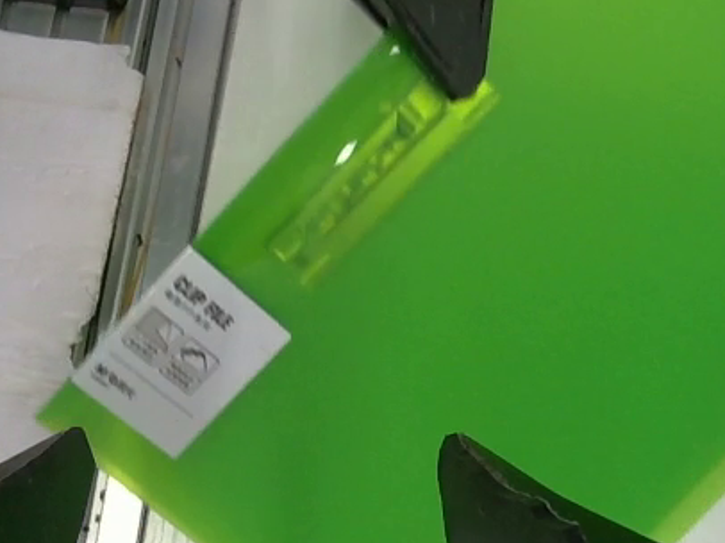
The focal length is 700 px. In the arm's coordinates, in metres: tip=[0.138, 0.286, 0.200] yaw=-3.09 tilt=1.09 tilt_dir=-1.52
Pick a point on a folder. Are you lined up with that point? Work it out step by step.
Folder: pixel (579, 256)
Where the gripper would land if lowered vertically: (274, 480)
Gap right in the image ≈ 0.123 m
Gap up in the image ≈ 0.093 m
Image right, in the arm's axes = (cos(yaw), sin(yaw)) = (cos(-3.09), sin(-3.09)) = (-0.999, -0.052)
Image up, in the arm's axes = (-sin(yaw), cos(yaw)) = (0.052, -0.999)
Move = gap right * image right + gap up * image up = 0.123 * (-0.999, -0.052) + 0.093 * (0.052, -0.999) = (-0.118, -0.099) m
Target = tip + move = (0.138, 0.286) + (-0.118, -0.099) = (0.020, 0.187) m
Length of the move = sqrt((-0.118)^2 + (-0.099)^2) = 0.154 m
Lined up (within 0.02 m)? 0.154 >= 0.02, so no
